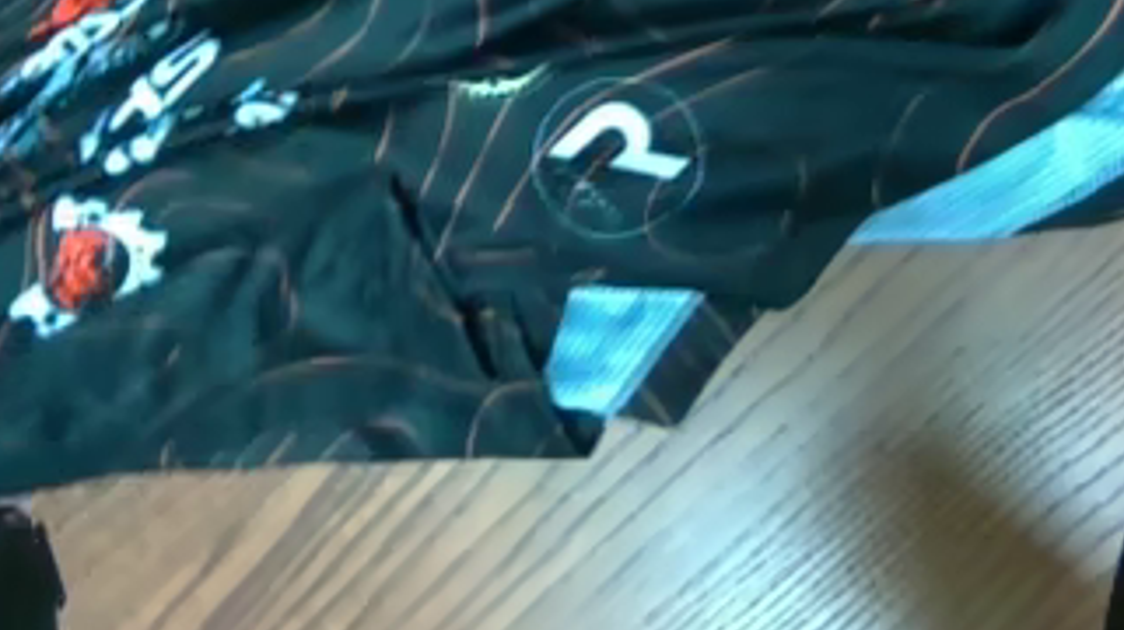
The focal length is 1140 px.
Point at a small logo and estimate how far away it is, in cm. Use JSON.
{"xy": [618, 131], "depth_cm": 30.8}
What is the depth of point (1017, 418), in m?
0.33
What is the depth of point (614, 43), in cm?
31.0
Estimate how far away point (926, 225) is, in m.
0.32
